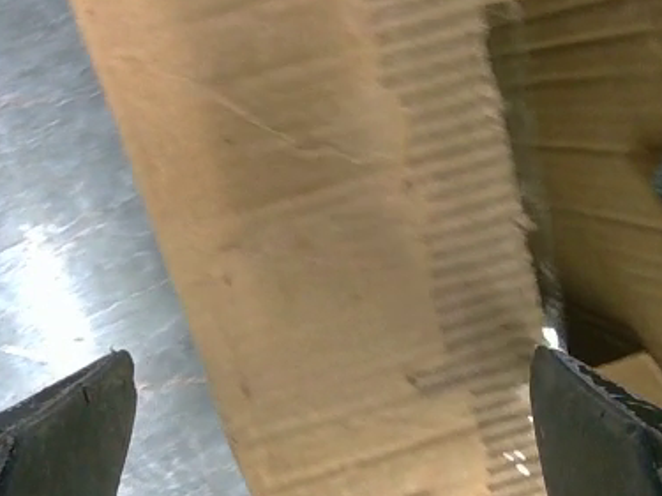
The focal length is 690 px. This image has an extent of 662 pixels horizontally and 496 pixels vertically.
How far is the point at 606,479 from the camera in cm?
10.6

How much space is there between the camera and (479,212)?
145 millimetres

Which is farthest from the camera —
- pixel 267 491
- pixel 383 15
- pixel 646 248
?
pixel 646 248

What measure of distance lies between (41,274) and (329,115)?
0.211 m

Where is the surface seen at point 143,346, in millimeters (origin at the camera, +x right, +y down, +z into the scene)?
(-87, 46, 320)

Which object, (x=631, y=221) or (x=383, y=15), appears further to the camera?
(x=631, y=221)

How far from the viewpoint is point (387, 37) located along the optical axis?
0.449 ft

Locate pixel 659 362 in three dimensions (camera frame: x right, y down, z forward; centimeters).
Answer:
(11.5, 4.0, 23.9)

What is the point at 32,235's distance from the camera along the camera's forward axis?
30.1 centimetres

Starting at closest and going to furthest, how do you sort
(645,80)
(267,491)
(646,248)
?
1. (267,491)
2. (645,80)
3. (646,248)

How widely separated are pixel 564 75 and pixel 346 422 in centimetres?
14.7

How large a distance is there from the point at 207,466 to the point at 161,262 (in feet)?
0.343

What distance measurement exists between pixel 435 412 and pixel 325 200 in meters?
0.054

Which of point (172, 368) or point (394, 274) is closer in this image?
point (394, 274)

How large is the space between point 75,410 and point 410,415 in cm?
7.3

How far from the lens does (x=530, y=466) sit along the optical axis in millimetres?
158

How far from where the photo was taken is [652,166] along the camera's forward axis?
0.702 feet

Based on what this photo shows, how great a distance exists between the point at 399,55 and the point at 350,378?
69mm

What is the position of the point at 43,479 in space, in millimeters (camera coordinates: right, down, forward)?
(-43, 35, 102)

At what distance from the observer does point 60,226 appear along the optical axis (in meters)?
0.303

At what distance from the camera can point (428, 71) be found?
0.457 feet

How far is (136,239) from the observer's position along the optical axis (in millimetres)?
311
